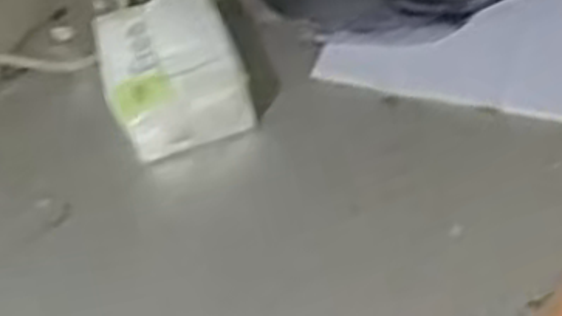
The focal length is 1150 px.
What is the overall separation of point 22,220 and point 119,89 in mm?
118

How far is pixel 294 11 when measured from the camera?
2.942ft

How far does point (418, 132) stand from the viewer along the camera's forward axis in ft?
2.671

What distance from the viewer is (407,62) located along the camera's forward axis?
907mm

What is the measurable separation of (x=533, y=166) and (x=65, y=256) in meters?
0.333

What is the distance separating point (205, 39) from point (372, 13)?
130mm

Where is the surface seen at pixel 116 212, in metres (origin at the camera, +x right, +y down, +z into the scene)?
(-0.121, 0.041, 0.863)

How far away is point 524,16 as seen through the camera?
918 millimetres

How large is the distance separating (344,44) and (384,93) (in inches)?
2.02

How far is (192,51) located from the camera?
840mm

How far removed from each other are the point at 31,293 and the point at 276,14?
0.289 m

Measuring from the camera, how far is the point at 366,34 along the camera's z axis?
889 mm

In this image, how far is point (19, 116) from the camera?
89.3cm

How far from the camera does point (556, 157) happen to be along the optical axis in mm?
779

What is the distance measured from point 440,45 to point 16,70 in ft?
1.074

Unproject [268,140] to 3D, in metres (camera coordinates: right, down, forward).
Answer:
(-0.009, -0.014, 0.878)

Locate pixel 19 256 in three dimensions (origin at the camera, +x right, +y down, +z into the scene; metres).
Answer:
(-0.184, 0.069, 0.825)

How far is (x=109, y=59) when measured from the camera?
854 mm
